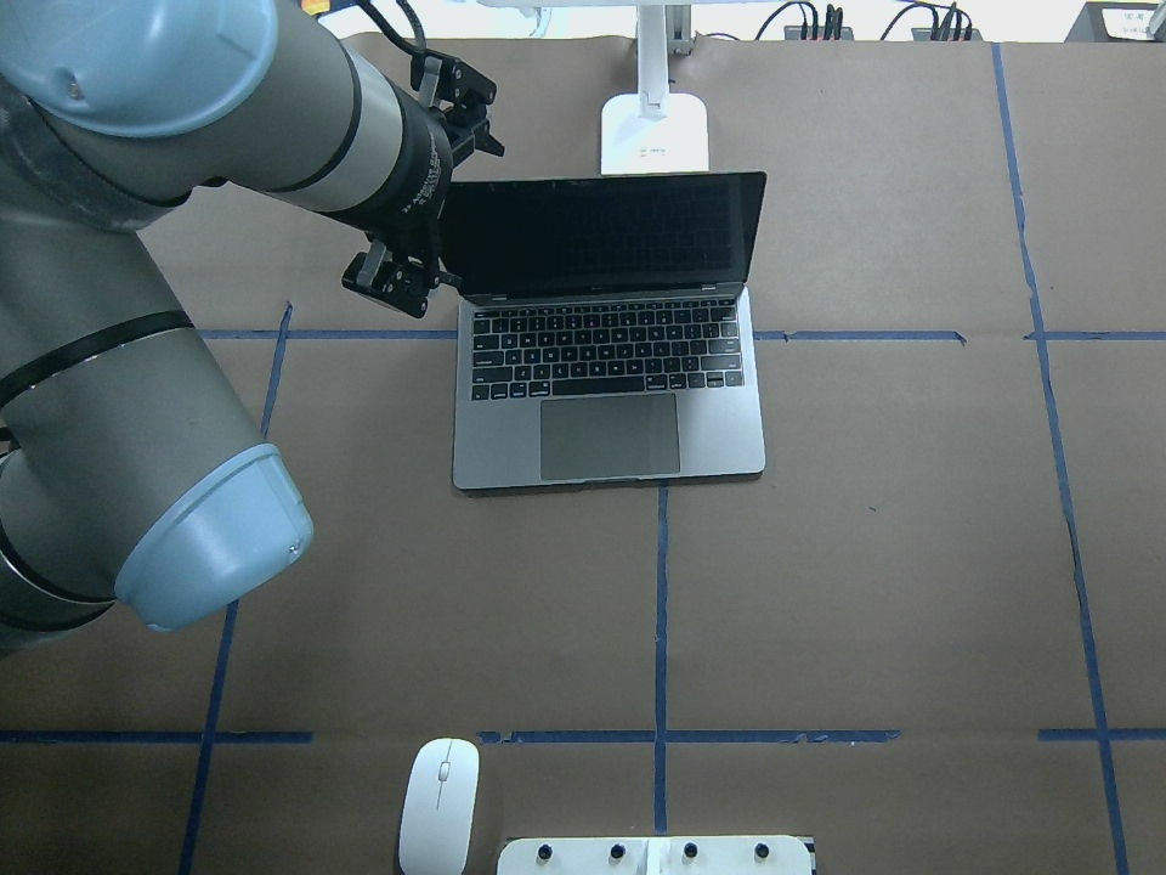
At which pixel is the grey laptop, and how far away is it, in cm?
(600, 327), 89.3 cm
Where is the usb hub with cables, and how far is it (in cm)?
(832, 16), 113.3 cm
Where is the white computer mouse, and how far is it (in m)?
(439, 811), 0.710 m
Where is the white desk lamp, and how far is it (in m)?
(656, 129), 0.967 m
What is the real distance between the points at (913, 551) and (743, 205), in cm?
40.3
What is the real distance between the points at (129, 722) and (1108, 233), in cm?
109.3
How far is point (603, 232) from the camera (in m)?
0.926
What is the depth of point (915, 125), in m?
0.994
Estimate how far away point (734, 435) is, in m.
0.847
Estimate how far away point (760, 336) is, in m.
0.896
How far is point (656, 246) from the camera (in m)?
0.918
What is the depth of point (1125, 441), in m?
0.860
